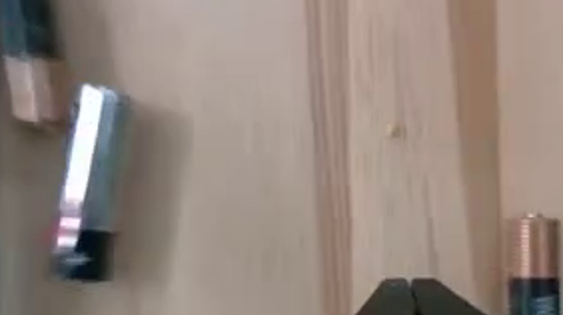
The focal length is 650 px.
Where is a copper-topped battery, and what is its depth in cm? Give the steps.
Position in the image: (534, 230)
Endpoints: (533, 214), (533, 278)
Apparent span = 278 - 214 = 64 px
Actual span ≈ 1.8 cm
Depth = focal length · actual span / apparent span = 650 · 1.8 / 64 = 18.3 cm
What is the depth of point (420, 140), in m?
0.185
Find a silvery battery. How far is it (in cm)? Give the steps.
Position in the image: (98, 132)
Endpoints: (77, 280), (105, 89)
Apparent span = √((105 - 77)² + (280 - 89)²) = 193 px
Actual span ≈ 5.0 cm
Depth = focal length · actual span / apparent span = 650 · 5.0 / 193 = 16.8 cm
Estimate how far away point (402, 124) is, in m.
0.185
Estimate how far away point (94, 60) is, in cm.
17.4
